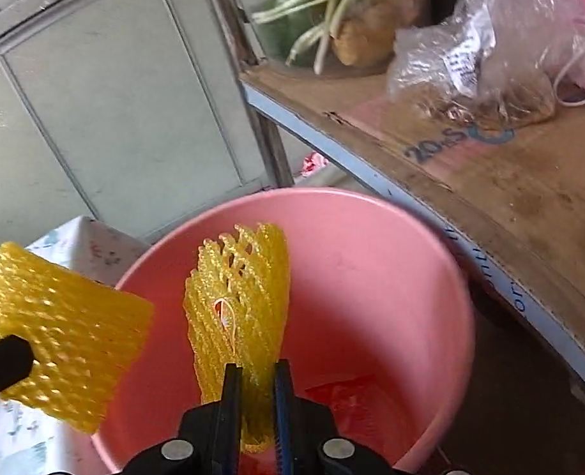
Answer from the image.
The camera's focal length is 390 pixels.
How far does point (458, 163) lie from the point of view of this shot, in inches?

8.5 inches

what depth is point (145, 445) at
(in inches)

7.7 inches

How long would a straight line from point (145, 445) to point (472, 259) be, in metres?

0.219 metres

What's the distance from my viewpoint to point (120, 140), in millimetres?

880 millimetres

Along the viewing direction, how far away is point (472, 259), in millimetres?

212 millimetres

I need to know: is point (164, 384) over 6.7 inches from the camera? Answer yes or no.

yes

